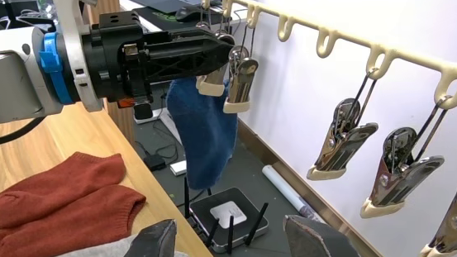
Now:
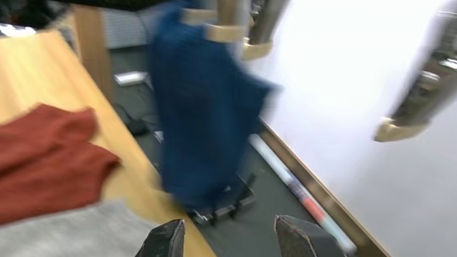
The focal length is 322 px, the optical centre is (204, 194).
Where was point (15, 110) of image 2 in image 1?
[57, 159]
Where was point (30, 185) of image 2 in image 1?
[72, 222]
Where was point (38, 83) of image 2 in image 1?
[73, 134]
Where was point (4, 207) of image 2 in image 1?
[52, 241]
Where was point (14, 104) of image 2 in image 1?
[56, 154]
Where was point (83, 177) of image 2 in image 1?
[115, 214]
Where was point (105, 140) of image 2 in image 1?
[132, 182]
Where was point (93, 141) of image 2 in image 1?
[123, 183]
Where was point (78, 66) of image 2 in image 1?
[106, 117]
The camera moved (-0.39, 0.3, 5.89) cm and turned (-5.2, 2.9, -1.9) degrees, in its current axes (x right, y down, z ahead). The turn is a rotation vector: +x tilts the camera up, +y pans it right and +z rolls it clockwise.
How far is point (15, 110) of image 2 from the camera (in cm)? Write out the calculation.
In image 1: (57, 159)
Lens distortion: small
With the camera's turn undone = (57, 159) rotated by (5.2, -2.9, 1.9) degrees = (36, 122)
Disparity in x = 36 − 15 = 21 px
Pixels from centre = 36 − 204 = -168 px
Depth = (focal length × move right − pixels from centre × move ahead) ÷ disparity = (322 × (-0.39) − (-168) × 5.89) ÷ 21 = (-125.58 − (-989.52)) ÷ 21 = 863.94 ÷ 21 = 41.1 cm
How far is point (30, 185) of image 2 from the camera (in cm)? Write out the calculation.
In image 1: (72, 222)
Lens distortion: small
With the camera's turn undone = (72, 222) rotated by (5.2, -2.9, 1.9) degrees = (53, 188)
Disparity in x = 53 − 30 = 23 px
Pixels from centre = 53 − 204 = -151 px
Depth = (focal length × move right − pixels from centre × move ahead) ÷ disparity = (322 × (-0.39) − (-151) × 5.89) ÷ 23 = (-125.58 − (-889.39)) ÷ 23 = 763.81 ÷ 23 = 33.2 cm
